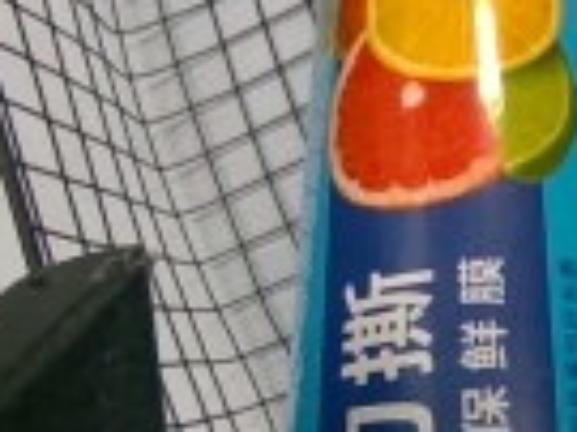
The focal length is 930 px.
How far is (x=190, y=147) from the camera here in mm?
253

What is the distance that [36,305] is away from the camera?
88 mm

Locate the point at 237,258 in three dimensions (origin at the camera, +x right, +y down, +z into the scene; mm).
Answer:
(-12, 11, 243)

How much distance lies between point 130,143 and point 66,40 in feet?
0.16

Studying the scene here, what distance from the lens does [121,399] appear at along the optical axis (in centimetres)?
9.2

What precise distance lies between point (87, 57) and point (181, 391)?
85 millimetres

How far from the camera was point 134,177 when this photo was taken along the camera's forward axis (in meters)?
0.26

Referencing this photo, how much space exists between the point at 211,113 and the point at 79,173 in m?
0.04

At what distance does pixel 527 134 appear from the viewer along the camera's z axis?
125 millimetres

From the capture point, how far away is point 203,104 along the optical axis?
0.25m

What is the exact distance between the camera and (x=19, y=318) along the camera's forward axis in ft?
0.28

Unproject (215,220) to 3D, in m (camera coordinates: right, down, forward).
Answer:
(-0.017, 0.001, 0.247)

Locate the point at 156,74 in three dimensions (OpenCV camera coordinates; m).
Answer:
(-0.034, -0.038, 0.260)

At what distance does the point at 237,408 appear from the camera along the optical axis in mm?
236

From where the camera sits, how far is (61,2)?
273 millimetres

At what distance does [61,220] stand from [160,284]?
34mm
